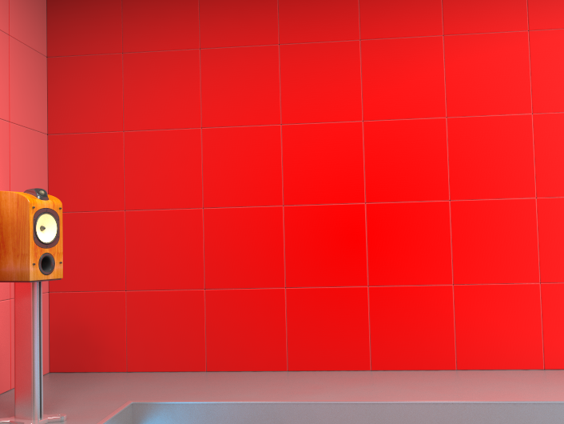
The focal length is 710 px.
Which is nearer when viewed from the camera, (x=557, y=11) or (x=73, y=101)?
(x=557, y=11)

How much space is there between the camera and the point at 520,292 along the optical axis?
13.7 feet

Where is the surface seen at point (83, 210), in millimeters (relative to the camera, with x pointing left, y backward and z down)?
(1252, -4465, -13)

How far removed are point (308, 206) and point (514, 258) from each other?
125 cm

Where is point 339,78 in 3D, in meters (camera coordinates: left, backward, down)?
(-0.35, -4.32, -0.82)

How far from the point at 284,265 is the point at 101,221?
1185 mm

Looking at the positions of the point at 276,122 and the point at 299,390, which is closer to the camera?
the point at 299,390

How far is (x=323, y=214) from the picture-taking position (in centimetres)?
430

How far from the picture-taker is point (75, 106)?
14.7 ft

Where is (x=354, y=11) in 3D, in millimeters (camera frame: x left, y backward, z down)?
(-444, -4330, -1229)

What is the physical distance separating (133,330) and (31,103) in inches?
59.7

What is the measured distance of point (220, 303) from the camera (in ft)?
14.3

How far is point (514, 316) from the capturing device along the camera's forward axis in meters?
4.17

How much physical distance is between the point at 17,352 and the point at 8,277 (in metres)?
0.35

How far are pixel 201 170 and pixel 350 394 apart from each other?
1641 mm

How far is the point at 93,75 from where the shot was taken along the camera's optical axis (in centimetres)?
449

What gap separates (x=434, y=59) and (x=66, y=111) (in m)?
2.32

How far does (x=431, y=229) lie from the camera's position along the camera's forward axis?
423 cm

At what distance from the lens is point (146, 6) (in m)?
4.47

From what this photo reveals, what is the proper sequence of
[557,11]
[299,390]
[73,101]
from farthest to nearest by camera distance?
[73,101], [557,11], [299,390]

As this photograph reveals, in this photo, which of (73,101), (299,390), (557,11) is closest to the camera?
(299,390)

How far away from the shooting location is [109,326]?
442cm

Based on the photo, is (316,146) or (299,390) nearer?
(299,390)
